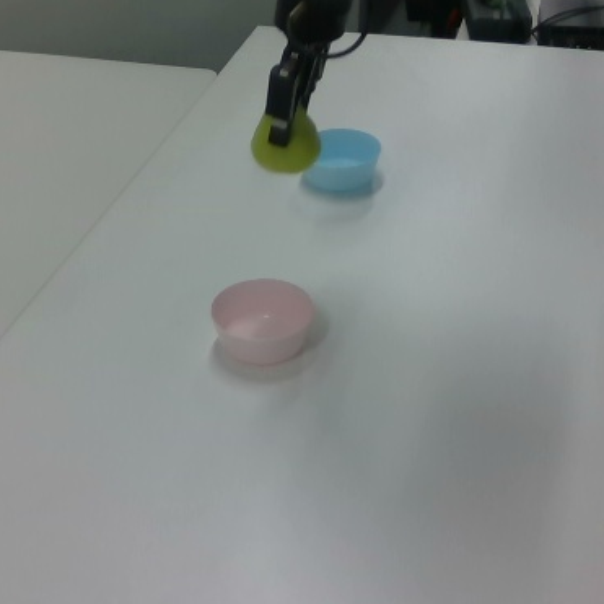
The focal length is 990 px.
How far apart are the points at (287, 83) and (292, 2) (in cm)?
7.8
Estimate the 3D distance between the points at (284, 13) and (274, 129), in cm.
12.5
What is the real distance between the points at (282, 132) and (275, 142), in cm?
1.6
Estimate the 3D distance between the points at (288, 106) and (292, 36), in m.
0.069
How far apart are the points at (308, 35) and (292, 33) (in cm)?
1.7
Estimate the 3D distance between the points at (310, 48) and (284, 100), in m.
0.060
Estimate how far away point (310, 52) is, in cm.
101.9
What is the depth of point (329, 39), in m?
0.994
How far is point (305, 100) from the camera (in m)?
1.101
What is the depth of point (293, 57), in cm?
100.6
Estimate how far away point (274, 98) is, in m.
1.012
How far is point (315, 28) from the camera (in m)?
0.982
